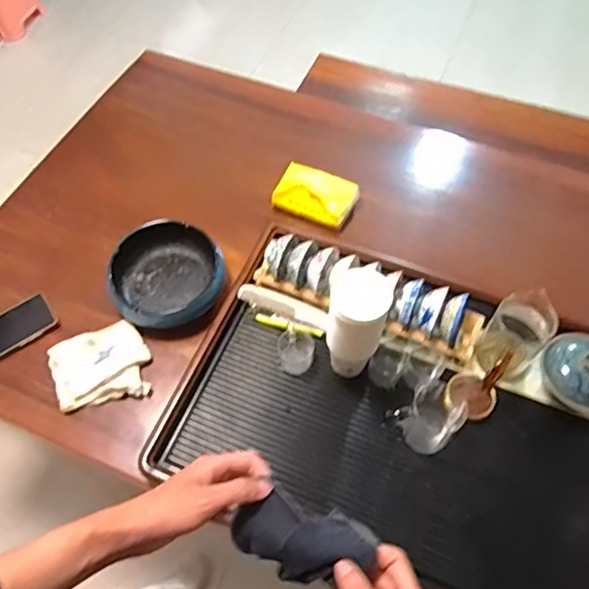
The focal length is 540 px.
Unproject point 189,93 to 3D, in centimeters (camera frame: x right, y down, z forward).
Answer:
(-23.6, -45.2, 121.4)

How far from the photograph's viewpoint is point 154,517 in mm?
442

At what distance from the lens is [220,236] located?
1.12 meters

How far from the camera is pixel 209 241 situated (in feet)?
3.26

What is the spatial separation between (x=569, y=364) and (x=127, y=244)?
758mm

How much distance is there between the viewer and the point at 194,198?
44.85 inches

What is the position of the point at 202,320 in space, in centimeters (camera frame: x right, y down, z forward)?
(-16.3, 4.5, 95.6)

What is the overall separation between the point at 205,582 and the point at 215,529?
0.13 meters

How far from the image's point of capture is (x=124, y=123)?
1188mm

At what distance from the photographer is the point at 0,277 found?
105.3 cm

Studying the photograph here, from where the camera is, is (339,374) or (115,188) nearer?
(339,374)

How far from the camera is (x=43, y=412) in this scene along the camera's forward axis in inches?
34.42

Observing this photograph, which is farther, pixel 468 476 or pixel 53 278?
pixel 53 278

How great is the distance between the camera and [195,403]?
2.818ft

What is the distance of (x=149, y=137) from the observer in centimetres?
117.5

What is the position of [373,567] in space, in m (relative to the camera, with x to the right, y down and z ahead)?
(0.067, 0.233, 0.467)

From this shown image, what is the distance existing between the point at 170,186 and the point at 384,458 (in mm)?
695

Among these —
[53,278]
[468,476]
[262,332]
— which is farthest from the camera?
[53,278]

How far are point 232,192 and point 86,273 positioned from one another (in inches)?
13.25

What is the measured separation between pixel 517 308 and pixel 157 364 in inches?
23.32

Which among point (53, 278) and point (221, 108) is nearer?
point (53, 278)

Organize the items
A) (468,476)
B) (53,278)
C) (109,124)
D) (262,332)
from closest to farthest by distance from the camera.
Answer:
1. (468,476)
2. (262,332)
3. (53,278)
4. (109,124)

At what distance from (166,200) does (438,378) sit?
0.66 m
